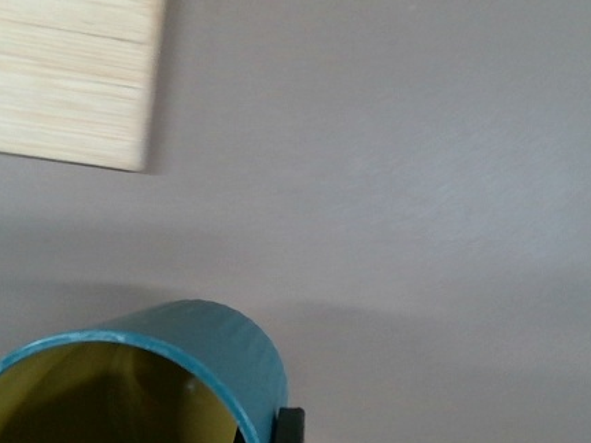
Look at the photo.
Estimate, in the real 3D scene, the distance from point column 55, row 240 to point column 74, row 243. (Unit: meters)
0.010 m.
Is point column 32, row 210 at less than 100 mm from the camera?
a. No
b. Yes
a
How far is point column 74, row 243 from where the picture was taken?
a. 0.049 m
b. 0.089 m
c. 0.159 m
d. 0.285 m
d
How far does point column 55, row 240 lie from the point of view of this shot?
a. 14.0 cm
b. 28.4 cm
b
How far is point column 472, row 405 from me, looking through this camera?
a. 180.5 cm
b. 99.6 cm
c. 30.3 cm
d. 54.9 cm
c
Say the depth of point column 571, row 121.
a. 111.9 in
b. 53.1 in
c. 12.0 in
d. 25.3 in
c
